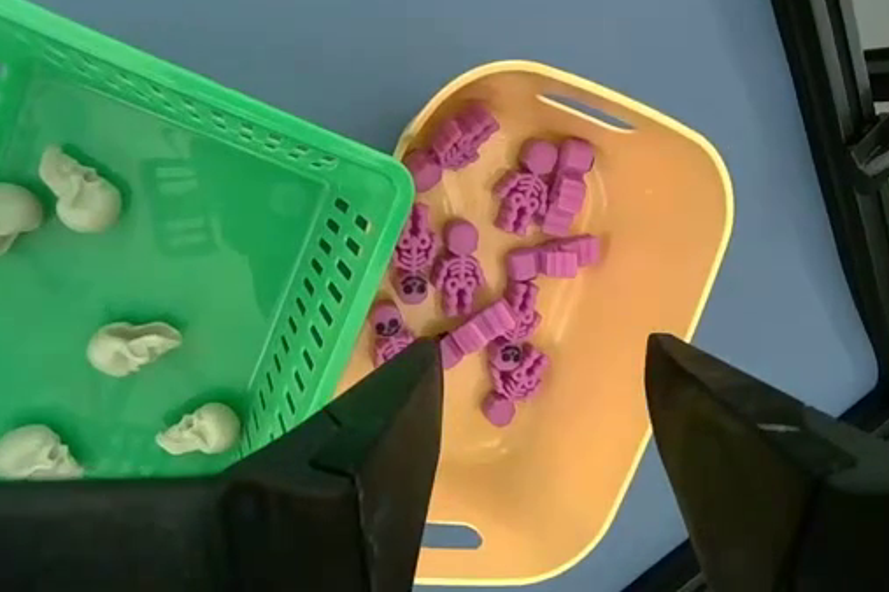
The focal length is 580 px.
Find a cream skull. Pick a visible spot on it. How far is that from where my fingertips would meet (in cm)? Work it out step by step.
Where the fingertips would meet: at (543, 374), depth ≈ 10.9 cm
Cream skull: at (204, 433), depth ≈ 18.3 cm
Ahead = object depth − fingertip depth = 18.3 − 10.9 = 7.4 cm
Right of the fingertips ≈ -10.1 cm
Down from the fingertips ≈ 3.2 cm
Distance = √(ahead² + right² + down²) = √(7.4² + (-10.1)² + 3.2²) = 12.9 cm
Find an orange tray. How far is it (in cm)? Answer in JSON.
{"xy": [535, 475], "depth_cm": 22.1}
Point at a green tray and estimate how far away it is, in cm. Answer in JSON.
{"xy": [242, 251], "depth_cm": 18.5}
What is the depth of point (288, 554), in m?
0.044
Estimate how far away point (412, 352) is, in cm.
9.7
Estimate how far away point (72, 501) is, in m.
0.036
